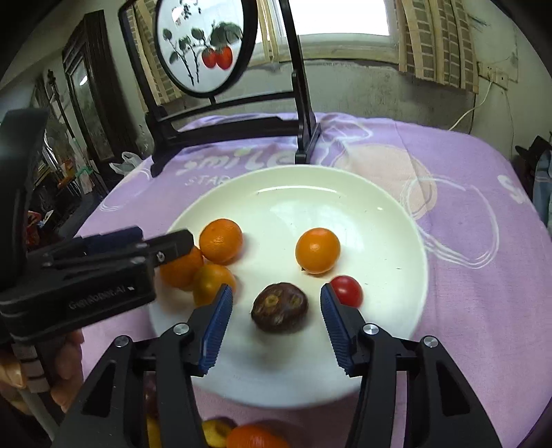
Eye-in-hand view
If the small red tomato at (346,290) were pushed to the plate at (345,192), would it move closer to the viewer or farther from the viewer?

farther

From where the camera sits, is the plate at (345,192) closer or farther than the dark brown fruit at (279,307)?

farther

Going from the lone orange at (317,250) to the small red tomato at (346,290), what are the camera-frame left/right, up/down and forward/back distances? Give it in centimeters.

right by 1.7 centimeters, down by 2.7 centimeters, back by 2.5 centimeters

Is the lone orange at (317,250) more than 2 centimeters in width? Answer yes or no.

yes

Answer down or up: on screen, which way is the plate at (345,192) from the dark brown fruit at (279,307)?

up

